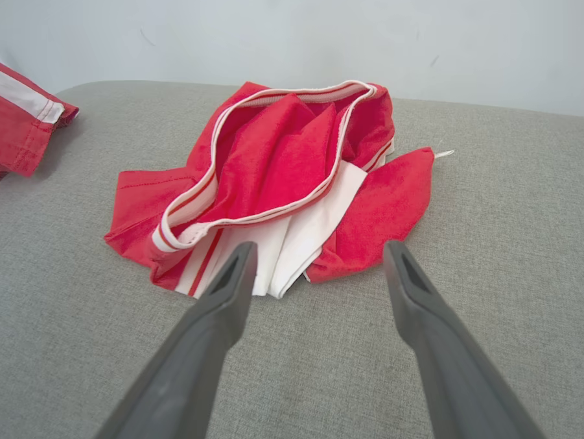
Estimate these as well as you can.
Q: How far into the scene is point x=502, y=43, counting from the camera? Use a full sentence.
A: The distance between the lens and point x=502, y=43 is 16.7 inches.
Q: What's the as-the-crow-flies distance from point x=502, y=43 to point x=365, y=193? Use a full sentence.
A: The straight-line distance between point x=502, y=43 and point x=365, y=193 is 16.1 inches.
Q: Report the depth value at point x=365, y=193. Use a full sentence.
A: The camera sees point x=365, y=193 at a depth of 8.5 inches.
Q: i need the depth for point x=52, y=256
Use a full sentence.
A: The camera sees point x=52, y=256 at a depth of 10.5 inches.
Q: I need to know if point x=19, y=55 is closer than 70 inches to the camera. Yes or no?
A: yes
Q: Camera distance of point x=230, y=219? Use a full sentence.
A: From where the picture was taken, point x=230, y=219 is about 7.1 inches away.
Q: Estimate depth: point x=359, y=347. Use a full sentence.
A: Point x=359, y=347 has a depth from the camera of 7.2 inches.
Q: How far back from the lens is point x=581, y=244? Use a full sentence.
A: From the look of it, point x=581, y=244 is 7.8 inches from the camera.
